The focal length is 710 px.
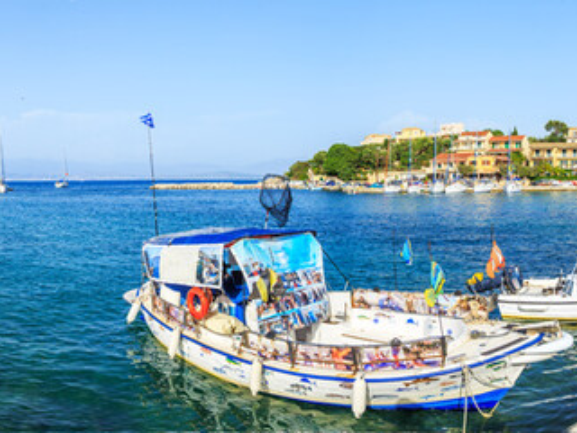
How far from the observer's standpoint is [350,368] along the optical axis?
11.3m

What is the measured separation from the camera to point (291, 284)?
1399cm

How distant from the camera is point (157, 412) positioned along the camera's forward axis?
11.6 m

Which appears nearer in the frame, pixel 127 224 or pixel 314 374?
pixel 314 374

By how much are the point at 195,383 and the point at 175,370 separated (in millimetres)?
934

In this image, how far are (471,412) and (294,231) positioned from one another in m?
4.63

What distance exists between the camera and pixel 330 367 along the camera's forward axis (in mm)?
11351

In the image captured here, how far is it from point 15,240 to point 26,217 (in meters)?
24.2

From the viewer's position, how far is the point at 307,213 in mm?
71728

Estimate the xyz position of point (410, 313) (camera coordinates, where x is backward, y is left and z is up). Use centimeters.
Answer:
(-1473, -225, -189)

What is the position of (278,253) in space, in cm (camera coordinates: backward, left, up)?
(-1422, 26, -73)

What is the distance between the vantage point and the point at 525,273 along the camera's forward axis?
2925cm

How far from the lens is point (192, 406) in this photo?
11855 mm

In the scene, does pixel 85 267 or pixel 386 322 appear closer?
pixel 386 322

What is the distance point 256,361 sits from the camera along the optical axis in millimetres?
11721

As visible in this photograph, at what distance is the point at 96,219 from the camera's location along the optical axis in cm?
6061

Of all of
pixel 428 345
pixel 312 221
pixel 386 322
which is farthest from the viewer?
pixel 312 221

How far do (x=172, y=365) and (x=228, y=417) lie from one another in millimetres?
2857

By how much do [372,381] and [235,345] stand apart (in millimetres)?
2332

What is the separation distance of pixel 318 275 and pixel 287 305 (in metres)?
1.35

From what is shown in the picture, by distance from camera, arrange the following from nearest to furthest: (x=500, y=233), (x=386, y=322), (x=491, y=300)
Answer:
(x=386, y=322)
(x=491, y=300)
(x=500, y=233)

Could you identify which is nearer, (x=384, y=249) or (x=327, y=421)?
(x=327, y=421)

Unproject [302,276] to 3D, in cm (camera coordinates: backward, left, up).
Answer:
(-1428, -18, -119)
